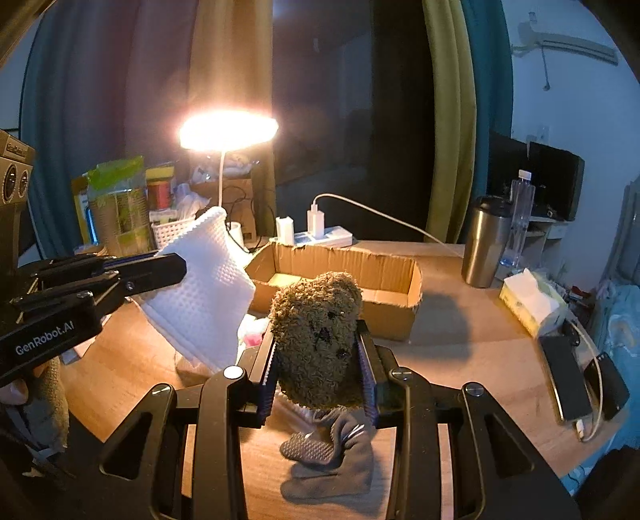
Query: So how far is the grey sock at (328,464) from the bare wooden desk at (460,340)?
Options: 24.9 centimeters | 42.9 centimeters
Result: 24.9 centimeters
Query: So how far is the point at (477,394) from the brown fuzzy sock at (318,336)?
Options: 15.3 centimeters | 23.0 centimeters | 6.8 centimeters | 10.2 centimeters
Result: 6.8 centimeters
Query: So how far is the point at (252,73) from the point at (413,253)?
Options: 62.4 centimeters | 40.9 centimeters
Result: 62.4 centimeters
